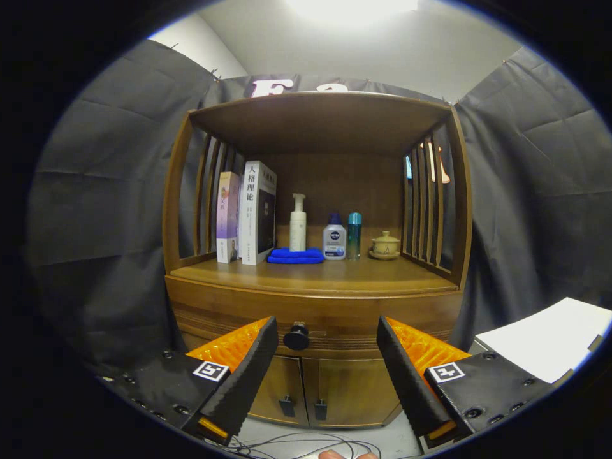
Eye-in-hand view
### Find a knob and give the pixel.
x=296, y=336

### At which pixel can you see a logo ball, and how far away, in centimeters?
Not in this picture

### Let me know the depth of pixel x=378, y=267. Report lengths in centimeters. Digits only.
44.9

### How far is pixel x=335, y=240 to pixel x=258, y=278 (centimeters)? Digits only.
24.7

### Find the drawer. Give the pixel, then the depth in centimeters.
x=315, y=319, 29.1 cm

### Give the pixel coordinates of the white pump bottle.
x=298, y=223

